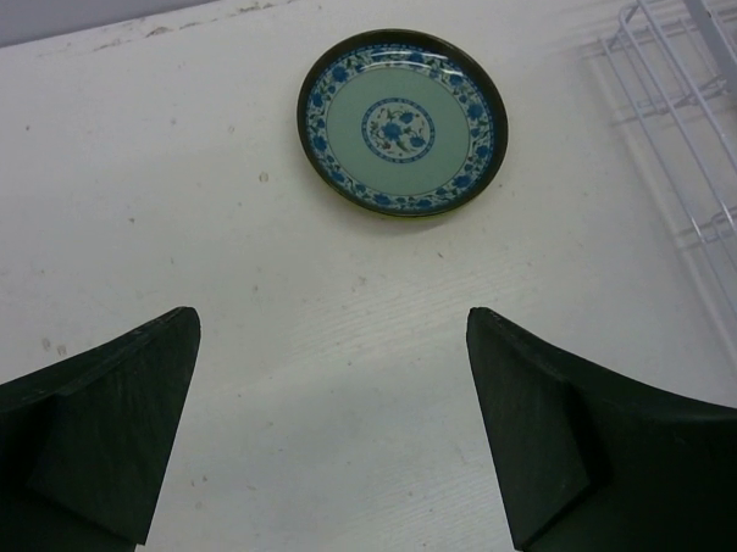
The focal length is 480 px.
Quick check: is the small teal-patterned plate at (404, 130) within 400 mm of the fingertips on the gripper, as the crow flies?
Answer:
Yep
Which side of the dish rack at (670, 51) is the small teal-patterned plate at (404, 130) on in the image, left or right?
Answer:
Left
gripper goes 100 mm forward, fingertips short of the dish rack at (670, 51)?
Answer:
Yep
